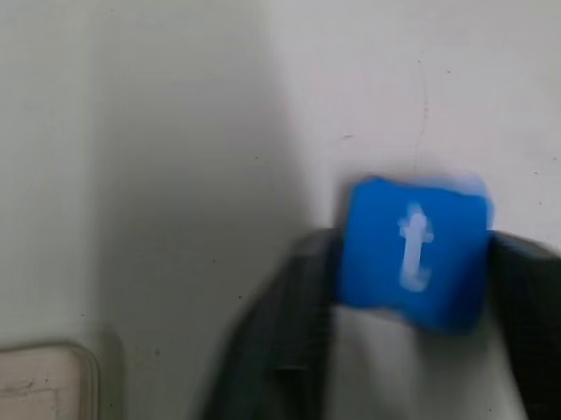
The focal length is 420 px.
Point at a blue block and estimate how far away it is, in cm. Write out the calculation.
Position in the image: (415, 252)
Edges: (344, 248), (485, 263)
Apparent span = sqrt((485 - 344)**2 + (263 - 248)**2) = 142 px
Physical span ~ 3.2 cm
Depth = focal length * physical span / apparent span = 420 * 3.2 / 142 = 9.5 cm
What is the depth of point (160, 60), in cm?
12.2
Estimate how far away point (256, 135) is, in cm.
11.5
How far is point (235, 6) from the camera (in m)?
0.128
